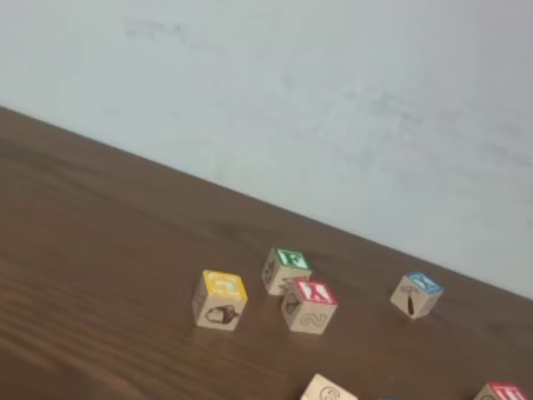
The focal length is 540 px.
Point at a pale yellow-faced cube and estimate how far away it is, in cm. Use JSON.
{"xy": [219, 300], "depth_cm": 38.5}
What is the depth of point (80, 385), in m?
0.315
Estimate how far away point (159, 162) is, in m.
0.617
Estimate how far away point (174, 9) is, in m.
0.534
